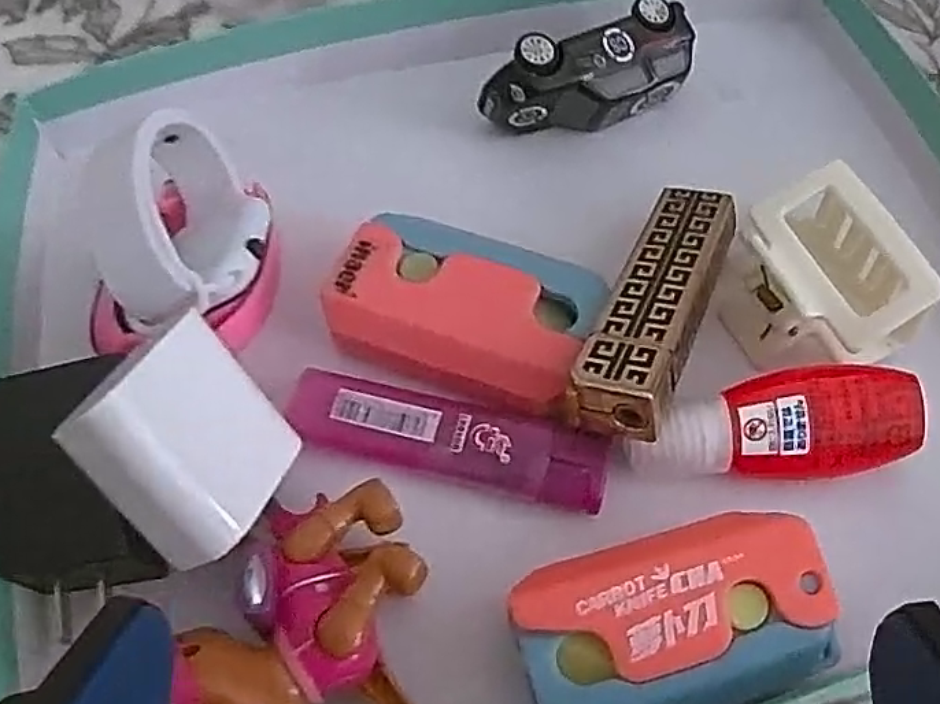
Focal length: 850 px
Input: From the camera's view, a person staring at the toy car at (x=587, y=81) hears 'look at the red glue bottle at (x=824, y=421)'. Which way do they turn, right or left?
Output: right
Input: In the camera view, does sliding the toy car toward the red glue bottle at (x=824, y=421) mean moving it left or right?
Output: right
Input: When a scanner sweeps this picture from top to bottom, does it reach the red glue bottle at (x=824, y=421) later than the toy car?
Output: yes
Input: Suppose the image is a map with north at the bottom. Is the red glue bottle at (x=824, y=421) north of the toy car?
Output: yes
